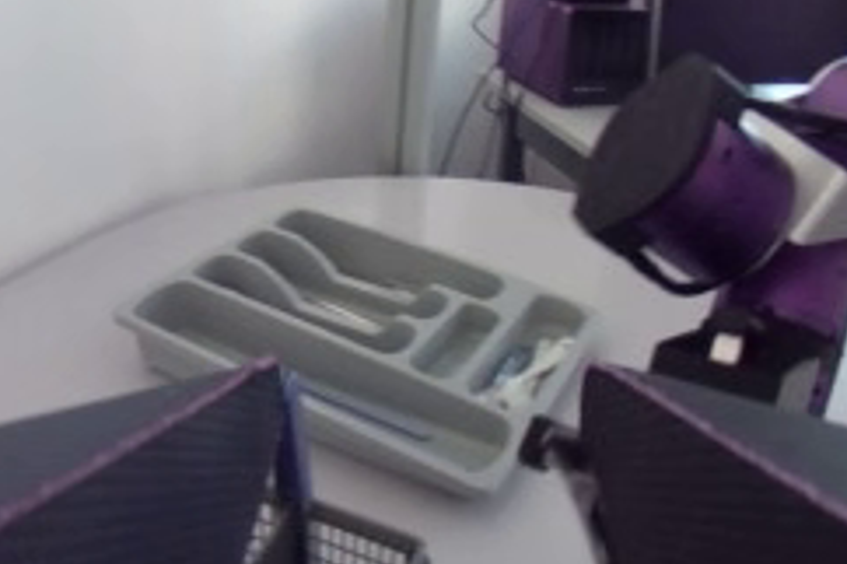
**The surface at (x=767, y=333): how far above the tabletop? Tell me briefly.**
It's 284 millimetres up.

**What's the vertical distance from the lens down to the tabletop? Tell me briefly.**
The camera is at 420 millimetres.

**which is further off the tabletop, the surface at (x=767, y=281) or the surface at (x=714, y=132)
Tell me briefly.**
The surface at (x=714, y=132) is higher.

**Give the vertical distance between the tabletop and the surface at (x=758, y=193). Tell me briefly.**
Its height is 330 millimetres.

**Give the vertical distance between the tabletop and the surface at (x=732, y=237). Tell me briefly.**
Its height is 317 millimetres.

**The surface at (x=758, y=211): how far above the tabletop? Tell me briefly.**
Its height is 325 millimetres.

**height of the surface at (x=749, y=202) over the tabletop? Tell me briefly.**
It's 328 millimetres up.

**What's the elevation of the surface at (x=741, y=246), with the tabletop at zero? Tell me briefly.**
Its height is 313 millimetres.

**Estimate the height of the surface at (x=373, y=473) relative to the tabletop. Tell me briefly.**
Its height is 0 millimetres.

